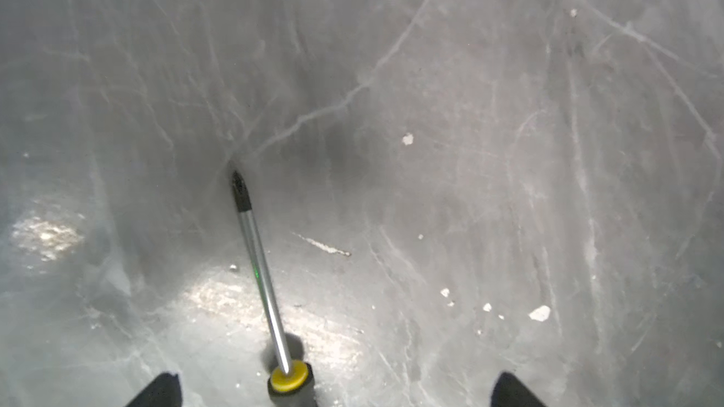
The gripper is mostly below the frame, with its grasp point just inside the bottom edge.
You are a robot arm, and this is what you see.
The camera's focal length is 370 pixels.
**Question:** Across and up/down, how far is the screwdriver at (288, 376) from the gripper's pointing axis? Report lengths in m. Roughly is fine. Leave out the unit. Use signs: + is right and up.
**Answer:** -0.02, -0.04

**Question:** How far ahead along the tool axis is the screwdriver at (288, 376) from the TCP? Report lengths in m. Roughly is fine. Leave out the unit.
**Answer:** 0.03

